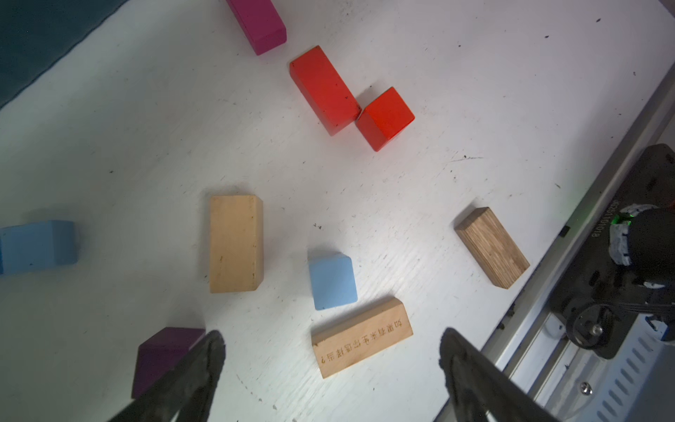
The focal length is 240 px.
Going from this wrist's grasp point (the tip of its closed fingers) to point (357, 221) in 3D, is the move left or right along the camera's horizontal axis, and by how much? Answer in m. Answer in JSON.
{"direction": "right", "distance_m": 0.019}

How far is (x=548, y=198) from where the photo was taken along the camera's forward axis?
0.733ft

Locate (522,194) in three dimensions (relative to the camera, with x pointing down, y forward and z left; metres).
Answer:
(-0.012, 0.220, -0.176)

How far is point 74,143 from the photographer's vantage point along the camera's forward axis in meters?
0.17

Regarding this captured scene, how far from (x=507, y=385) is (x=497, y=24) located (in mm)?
292

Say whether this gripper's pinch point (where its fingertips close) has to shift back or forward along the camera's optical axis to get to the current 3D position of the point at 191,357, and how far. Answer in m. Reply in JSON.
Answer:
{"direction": "back", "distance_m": 0.019}

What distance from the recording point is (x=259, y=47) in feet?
0.63

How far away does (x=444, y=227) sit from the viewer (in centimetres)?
20.7

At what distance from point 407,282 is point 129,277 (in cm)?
21.2

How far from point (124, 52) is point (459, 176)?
290 mm

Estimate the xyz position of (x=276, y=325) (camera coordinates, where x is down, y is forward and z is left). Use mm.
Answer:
(85, 182, 44)

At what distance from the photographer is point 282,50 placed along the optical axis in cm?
20.0

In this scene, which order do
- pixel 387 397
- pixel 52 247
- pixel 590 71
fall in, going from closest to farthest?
pixel 52 247 → pixel 387 397 → pixel 590 71

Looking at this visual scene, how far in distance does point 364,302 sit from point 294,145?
0.13 m

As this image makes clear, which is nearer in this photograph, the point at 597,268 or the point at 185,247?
the point at 185,247

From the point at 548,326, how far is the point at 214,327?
284mm

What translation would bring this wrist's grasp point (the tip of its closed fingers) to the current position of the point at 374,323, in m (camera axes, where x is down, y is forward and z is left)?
(0.031, 0.082, -0.031)

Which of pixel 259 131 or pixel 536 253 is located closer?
pixel 259 131

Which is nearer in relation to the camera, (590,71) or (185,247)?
(185,247)

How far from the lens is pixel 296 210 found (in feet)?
0.63

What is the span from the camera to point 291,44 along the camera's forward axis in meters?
0.20

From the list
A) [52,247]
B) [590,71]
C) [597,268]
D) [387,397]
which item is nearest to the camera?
[52,247]

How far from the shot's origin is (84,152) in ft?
0.57

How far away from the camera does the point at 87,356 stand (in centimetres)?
16.5

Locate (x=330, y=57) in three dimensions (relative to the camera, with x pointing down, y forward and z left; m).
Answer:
(-0.122, 0.205, 0.003)

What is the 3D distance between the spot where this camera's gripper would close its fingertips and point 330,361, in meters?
0.10

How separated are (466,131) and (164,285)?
27.6 centimetres
